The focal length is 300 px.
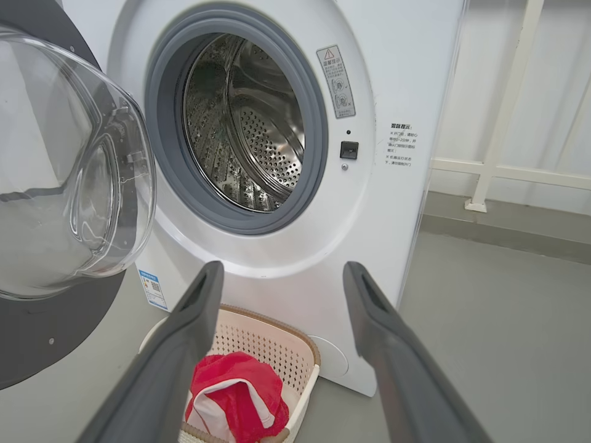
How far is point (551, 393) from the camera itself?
602 millimetres

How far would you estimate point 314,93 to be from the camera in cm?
39.8

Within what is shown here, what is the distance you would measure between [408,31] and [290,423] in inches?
18.97

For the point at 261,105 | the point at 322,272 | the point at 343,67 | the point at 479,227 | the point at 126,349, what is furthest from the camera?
the point at 479,227

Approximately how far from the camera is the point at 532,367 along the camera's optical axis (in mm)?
661

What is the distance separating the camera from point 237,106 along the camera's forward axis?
2.766 feet

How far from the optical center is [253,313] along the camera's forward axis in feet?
1.923

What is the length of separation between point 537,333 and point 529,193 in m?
0.727

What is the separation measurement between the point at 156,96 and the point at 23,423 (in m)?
0.653

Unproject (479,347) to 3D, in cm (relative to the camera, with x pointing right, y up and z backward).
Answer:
(43.0, -29.5, -71.2)

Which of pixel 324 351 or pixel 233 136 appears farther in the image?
pixel 233 136

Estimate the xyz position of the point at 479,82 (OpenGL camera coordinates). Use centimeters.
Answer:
(68.1, 51.5, -120.0)

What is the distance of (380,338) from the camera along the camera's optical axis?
0.077 metres

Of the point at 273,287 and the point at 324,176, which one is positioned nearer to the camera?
the point at 324,176

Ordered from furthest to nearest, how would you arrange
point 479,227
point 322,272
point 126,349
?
point 479,227, point 126,349, point 322,272

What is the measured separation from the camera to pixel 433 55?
1.056 feet

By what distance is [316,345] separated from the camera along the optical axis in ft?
1.695

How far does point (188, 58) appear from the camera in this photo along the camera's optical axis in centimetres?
50.2

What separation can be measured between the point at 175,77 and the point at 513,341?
93.0cm

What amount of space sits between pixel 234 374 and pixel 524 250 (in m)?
1.140

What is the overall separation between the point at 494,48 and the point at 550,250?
2.425ft

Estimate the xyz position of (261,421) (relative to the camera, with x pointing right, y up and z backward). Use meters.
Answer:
(-0.051, -0.296, -0.421)

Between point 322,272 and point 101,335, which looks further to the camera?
point 101,335
